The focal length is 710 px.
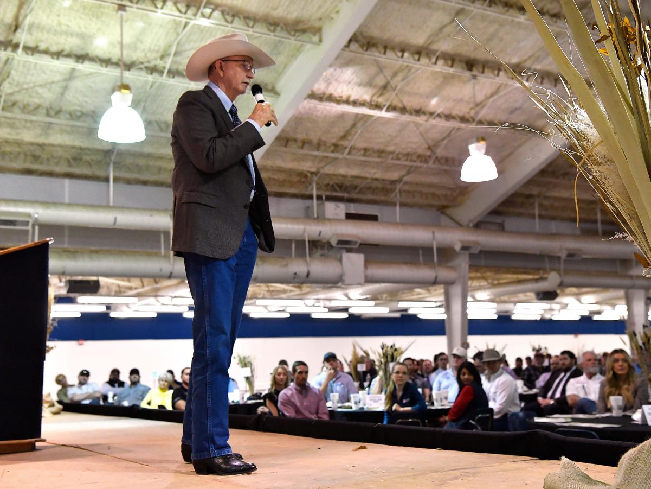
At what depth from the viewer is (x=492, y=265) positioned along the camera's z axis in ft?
43.9

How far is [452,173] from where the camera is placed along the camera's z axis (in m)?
11.6

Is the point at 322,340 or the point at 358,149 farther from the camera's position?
the point at 322,340

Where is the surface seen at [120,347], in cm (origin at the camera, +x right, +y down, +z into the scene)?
(-539, 271, 1872)

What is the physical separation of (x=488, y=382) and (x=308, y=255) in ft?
13.0

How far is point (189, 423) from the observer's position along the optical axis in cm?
207

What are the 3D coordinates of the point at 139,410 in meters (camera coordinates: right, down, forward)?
(-1.28, 1.13, 4.87)

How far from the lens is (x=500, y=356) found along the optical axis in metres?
6.99

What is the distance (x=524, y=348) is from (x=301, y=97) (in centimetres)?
1748

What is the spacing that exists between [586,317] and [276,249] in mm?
16576

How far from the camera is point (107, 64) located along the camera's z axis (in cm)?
761

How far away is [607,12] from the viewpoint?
1169mm

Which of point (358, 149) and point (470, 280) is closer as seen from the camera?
point (358, 149)

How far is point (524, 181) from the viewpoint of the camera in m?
10.8

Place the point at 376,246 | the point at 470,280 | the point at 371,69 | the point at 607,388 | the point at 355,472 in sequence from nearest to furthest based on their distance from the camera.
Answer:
the point at 355,472 < the point at 607,388 < the point at 371,69 < the point at 376,246 < the point at 470,280

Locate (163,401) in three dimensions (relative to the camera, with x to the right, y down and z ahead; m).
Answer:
(-2.07, 2.00, 9.10)

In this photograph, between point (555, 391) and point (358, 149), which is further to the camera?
point (358, 149)

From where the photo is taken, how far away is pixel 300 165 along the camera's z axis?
35.3 ft

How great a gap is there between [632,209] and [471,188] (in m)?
11.0

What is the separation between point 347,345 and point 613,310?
867 centimetres

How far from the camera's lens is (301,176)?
11.3 metres

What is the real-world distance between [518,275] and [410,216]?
21.8 ft

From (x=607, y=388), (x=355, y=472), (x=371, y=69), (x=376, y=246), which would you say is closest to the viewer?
(x=355, y=472)
